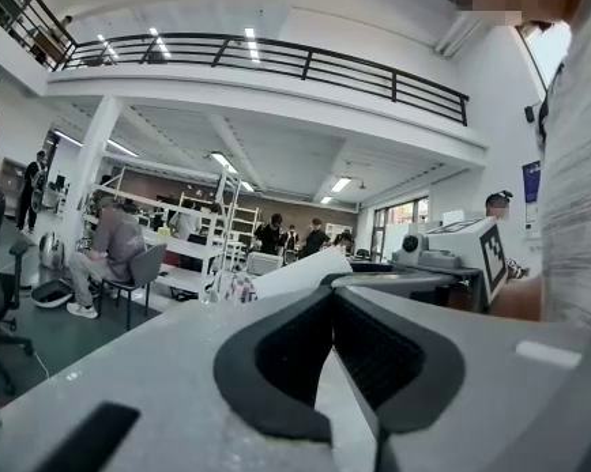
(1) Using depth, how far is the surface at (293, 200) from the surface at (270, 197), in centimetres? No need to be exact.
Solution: 62
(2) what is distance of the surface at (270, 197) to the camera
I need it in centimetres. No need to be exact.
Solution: 542
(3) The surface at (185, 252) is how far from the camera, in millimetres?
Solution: 2156
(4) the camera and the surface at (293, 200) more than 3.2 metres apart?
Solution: Yes
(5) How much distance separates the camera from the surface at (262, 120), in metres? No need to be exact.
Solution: 2.24
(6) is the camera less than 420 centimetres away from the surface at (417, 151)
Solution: Yes
